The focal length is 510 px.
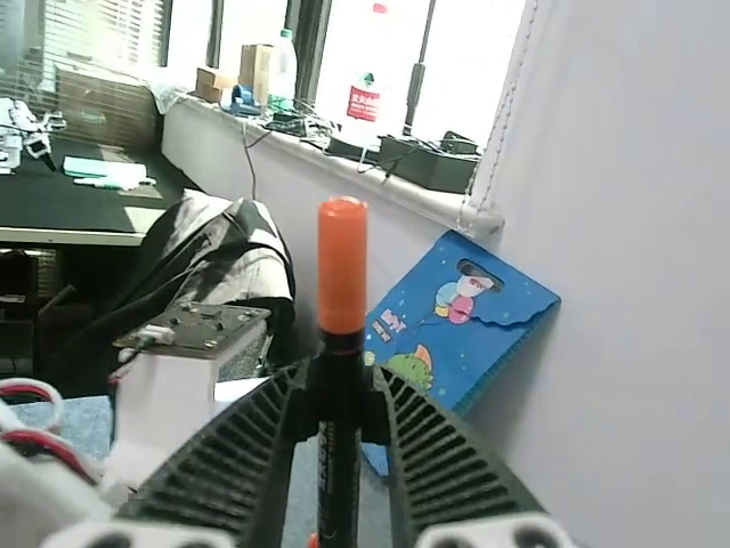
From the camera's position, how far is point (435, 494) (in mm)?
84

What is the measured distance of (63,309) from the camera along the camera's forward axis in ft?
4.540

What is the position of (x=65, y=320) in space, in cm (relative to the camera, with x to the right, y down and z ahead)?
(-83.4, 12.2, 138.5)

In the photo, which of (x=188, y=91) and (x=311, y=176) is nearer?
(x=311, y=176)

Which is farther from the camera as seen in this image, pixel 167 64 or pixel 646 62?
pixel 167 64

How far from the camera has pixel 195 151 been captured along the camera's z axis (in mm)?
1402

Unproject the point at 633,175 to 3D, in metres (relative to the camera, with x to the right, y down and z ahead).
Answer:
(0.231, -0.089, 0.464)

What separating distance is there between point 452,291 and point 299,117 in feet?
2.100

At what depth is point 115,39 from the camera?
1.685 metres

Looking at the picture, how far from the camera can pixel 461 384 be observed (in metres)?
0.522

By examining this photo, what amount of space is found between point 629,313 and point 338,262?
427 millimetres

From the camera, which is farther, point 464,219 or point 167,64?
point 167,64

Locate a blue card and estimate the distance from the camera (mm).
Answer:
[456, 314], 566 mm

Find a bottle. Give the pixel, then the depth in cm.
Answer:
(365,96), 84.8 cm

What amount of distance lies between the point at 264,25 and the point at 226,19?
0.313 meters

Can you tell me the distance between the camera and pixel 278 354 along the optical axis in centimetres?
76.2

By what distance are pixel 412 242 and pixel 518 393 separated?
0.800 feet

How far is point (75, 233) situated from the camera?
0.930 metres

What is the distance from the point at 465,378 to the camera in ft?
1.710
